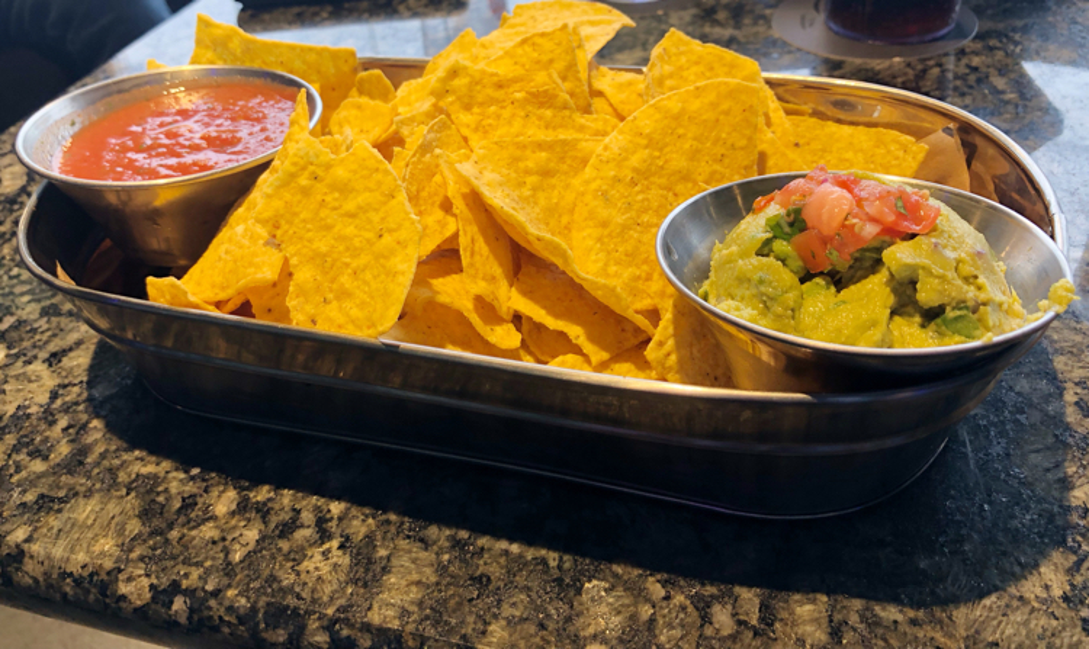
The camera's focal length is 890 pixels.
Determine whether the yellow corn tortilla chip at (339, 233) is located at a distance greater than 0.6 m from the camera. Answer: No.
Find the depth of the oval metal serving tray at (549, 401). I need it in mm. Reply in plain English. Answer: From where the picture was taken, the oval metal serving tray at (549, 401) is about 211 mm away.
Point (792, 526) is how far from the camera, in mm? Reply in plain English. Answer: From where the picture was taken, point (792, 526) is about 220 mm away.
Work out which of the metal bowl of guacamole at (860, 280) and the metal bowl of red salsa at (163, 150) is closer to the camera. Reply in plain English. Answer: Of the metal bowl of guacamole at (860, 280) and the metal bowl of red salsa at (163, 150), nearest the camera position is the metal bowl of guacamole.
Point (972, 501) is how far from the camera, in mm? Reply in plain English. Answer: The distance between the lens and point (972, 501) is 217 mm.
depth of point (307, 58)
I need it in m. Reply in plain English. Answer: The z-distance from the camera to point (307, 58) is 0.341 m.
